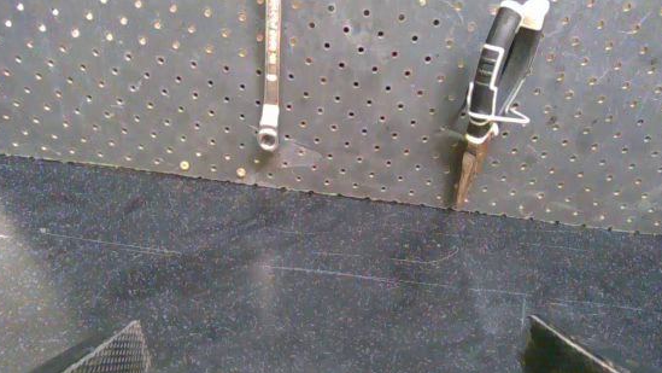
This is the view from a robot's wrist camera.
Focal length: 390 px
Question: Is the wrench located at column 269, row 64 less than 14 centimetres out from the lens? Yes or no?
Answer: no

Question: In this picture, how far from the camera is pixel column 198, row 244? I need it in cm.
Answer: roughly 29.2 centimetres

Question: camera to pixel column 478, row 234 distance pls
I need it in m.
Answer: roughly 0.340 metres

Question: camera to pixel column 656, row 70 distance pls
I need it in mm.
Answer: roughly 297 millimetres

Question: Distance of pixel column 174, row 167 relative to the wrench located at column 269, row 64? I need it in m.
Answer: roughly 0.136 metres

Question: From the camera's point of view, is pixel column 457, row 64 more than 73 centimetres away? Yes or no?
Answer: no

